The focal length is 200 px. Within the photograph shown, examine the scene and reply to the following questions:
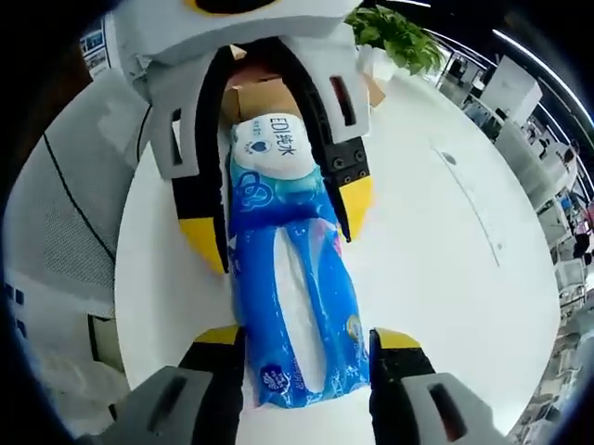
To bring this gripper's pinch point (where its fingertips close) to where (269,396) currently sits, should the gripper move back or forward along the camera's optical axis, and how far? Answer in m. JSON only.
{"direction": "back", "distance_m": 0.038}

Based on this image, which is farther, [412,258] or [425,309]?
[412,258]

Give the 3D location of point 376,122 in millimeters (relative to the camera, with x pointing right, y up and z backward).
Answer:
(136, 229, -317)

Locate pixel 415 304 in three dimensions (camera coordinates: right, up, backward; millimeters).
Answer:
(117, -70, -179)

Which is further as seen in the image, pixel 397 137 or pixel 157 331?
pixel 397 137

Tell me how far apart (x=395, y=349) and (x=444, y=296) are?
167mm

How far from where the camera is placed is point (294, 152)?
0.156m

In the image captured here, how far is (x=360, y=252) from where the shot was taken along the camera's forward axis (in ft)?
0.650

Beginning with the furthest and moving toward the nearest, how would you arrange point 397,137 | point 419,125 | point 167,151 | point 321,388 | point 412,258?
1. point 419,125
2. point 397,137
3. point 412,258
4. point 321,388
5. point 167,151

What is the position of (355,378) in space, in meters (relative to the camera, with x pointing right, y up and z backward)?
(0.031, -0.089, -0.099)

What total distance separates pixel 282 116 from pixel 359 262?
0.183m

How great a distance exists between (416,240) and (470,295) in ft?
0.388

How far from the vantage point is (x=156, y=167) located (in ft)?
0.726

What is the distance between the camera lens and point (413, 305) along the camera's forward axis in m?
0.179

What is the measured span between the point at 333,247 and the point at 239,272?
0.069m

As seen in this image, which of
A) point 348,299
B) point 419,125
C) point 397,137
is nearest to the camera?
point 348,299

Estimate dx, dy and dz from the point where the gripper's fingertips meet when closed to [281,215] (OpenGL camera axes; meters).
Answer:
(-0.031, 0.074, -0.023)

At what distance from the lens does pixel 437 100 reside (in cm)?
52.6

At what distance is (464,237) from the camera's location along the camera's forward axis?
0.227 metres

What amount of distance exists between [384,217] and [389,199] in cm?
3.1

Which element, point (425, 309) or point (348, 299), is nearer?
point (348, 299)

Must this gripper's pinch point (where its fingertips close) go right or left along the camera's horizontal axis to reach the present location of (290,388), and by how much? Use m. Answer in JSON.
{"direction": "left", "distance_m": 0.021}

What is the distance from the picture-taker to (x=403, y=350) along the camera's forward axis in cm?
7.2

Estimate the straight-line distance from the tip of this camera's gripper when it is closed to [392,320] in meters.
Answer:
0.089

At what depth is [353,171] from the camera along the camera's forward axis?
0.096m

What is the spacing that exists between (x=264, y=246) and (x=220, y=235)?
0.113ft

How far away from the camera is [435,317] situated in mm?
175
